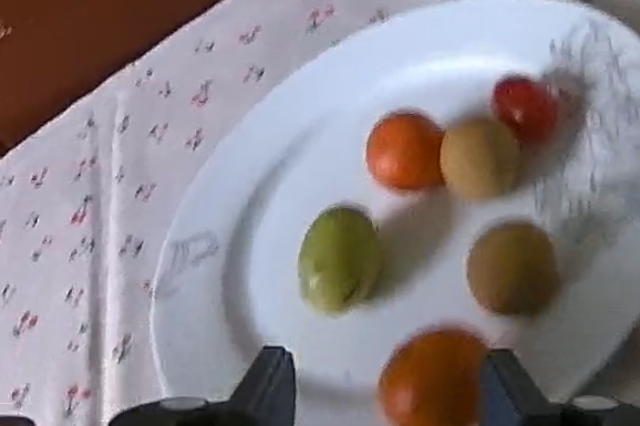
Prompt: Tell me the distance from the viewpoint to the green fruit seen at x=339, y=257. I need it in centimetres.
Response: Approx. 26.0 centimetres.

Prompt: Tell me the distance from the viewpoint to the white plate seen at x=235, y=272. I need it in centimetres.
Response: Approx. 30.9 centimetres.

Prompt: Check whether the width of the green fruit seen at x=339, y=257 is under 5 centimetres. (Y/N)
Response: Y.

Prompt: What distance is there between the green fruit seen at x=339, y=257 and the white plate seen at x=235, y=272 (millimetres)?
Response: Approx. 65 millimetres.

